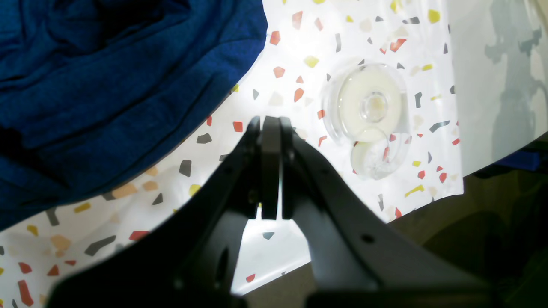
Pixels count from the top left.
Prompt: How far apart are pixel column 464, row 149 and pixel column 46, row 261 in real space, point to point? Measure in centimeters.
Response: 38.7cm

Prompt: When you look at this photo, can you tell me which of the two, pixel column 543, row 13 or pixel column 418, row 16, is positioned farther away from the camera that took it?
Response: Pixel column 543, row 13

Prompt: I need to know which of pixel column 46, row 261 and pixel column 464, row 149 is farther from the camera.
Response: Pixel column 464, row 149

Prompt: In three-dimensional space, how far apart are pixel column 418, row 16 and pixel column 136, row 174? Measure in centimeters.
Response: 27.5cm

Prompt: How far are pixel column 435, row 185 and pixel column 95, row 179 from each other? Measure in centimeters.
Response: 30.6cm

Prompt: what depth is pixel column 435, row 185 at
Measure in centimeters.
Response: 25.2cm

